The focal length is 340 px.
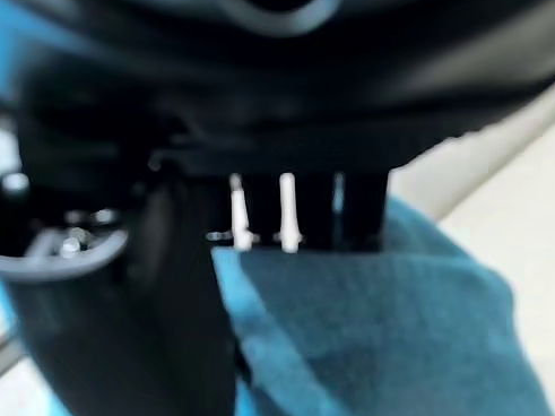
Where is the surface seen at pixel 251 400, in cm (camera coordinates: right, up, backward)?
(-0.7, -4.9, -8.4)

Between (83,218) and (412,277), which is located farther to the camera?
(412,277)

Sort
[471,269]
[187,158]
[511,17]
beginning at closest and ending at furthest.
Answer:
[511,17] < [187,158] < [471,269]

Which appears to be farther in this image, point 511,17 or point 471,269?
point 471,269

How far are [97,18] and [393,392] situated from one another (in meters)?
0.095

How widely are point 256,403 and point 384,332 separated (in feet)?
0.125

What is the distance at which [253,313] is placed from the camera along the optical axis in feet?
0.295

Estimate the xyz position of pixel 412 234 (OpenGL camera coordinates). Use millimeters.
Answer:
(40, -8, -97)

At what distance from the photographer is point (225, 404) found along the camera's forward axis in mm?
71

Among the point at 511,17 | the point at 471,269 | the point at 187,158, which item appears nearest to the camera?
the point at 511,17

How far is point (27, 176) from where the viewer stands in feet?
0.201

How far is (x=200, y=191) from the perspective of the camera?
0.071m

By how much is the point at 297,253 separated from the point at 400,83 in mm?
56

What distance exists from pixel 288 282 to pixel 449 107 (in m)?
0.058

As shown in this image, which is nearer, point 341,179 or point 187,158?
point 187,158

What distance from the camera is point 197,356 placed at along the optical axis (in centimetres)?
6.3

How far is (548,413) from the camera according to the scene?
0.289 ft

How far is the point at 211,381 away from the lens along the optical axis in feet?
0.219

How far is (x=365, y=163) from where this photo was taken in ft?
0.232

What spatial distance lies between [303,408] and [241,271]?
3.9 centimetres

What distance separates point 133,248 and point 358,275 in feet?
0.196

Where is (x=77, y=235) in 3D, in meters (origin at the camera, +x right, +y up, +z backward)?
(-0.032, -0.005, -0.058)

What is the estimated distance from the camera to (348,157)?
6.8 cm
